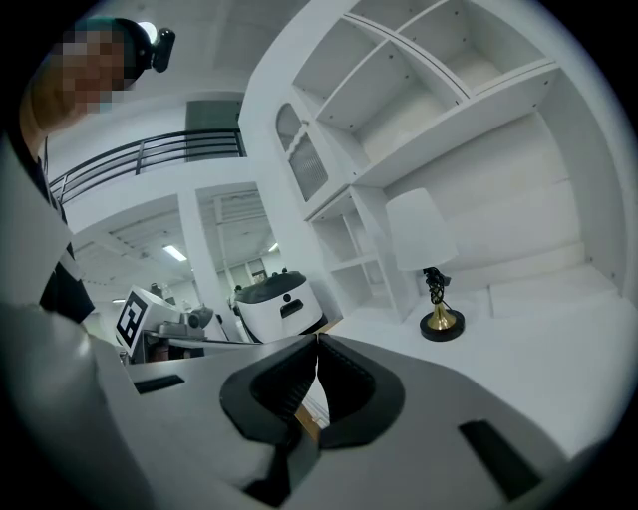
Is the spot at pixel x=398, y=292 farther from the camera than the spot at pixel x=189, y=315?
Yes
how about the spot at pixel x=188, y=193, is it farther than 120 inches from the camera
No
Report the depth value at the spot at pixel x=253, y=207. I need it in inches.
~100.3 inches
The spot at pixel x=236, y=149 is how far from the camera in inches?
~77.5 inches
What's the as-the-crow-flies distance from the spot at pixel x=188, y=193 to the spot at pixel x=312, y=127 in inches?
~66.4 inches
How far off is the spot at pixel x=397, y=127 from whoever took this picture in inches?
~18.0 inches
